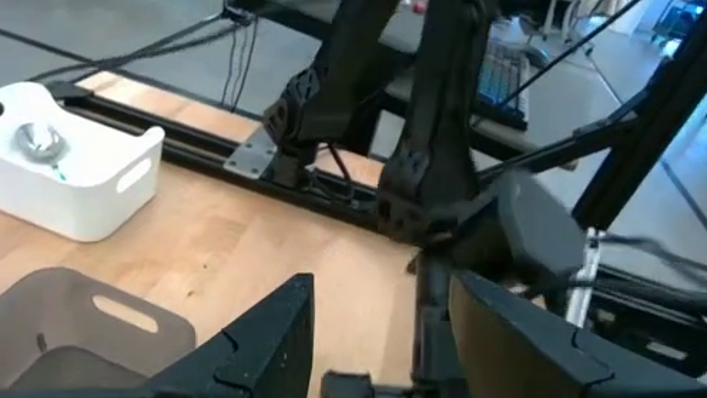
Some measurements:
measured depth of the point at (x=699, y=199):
3.129 metres
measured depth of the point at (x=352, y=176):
0.680 metres
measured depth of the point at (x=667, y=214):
2.880 metres
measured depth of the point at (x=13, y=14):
2.750 metres
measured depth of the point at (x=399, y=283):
0.539 metres
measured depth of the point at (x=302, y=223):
0.582 metres
